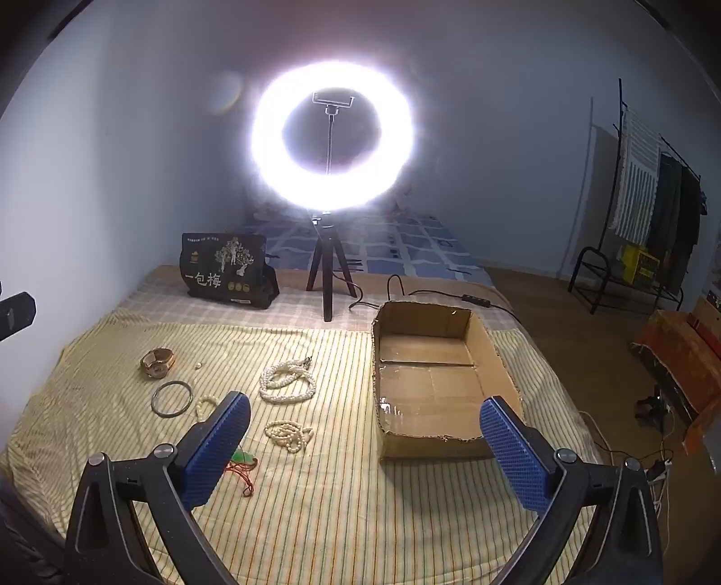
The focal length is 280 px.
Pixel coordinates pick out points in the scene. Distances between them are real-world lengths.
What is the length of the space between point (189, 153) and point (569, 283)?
2.50m

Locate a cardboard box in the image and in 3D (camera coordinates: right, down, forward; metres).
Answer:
[432, 382], at (0.102, 0.102, 0.388)

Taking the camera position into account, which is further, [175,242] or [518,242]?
[518,242]

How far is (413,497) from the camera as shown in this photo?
241mm

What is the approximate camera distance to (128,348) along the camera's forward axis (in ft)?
1.23

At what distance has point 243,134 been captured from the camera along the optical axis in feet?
3.34

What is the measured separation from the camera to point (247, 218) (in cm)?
121.2

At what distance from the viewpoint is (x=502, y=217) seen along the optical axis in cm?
166.3

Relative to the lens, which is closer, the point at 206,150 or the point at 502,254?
the point at 206,150

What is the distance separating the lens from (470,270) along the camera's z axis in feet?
2.81

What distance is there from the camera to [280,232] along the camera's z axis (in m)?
1.06

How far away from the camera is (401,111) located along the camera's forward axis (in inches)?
14.67

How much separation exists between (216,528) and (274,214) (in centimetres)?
124.4

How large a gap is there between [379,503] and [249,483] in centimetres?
13.8

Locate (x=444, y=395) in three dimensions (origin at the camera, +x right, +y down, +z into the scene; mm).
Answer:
(114, 116, 366)

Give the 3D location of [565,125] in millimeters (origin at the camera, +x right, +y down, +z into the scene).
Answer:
(1436, -1330, 1214)

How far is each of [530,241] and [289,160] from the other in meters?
1.90

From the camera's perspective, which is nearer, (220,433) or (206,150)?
(220,433)
